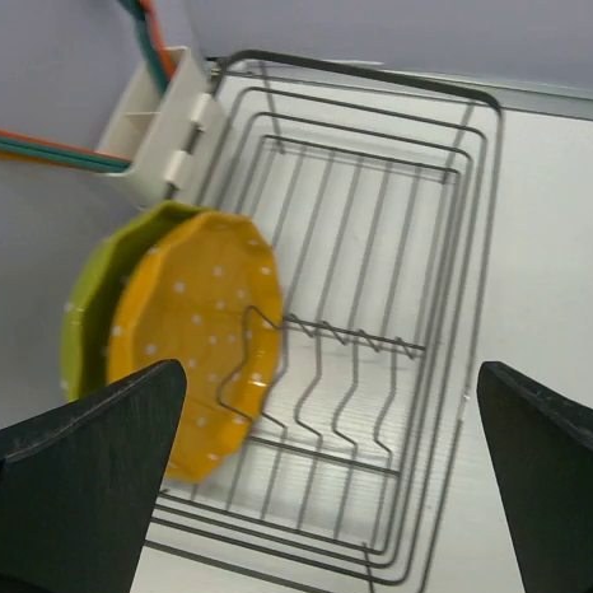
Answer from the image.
Relative to my fingers, the lime plate at (84, 326) is on my left.
The gripper's remaining advance to be level with the lime plate at (84, 326) is 0.090 metres.
Looking down the gripper's axis, the fingertips are behind the dish rack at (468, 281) by 0.251 metres.
The off-center distance of the dish rack from the gripper centerline is 0.122 metres right.
To line up with the orange-yellow plate at (195, 318), the gripper must shift left.
